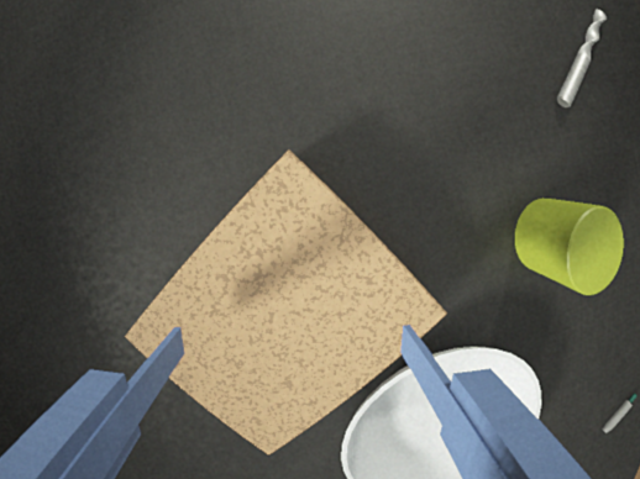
Input: how much to nudge the hand left or right for the drill bit
Measure in centimeters.
Output: Right: 18.6 cm
Input: I want to know the distance between the gripper fingertips and the bowl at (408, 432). Measure in centimeters.
Output: 13.5 cm
Input: Ignoring left-right and up-down, how far ahead of the fingers along the gripper's pointing direction is the drill bit? Measure in centimeters.
Output: 3.6 cm
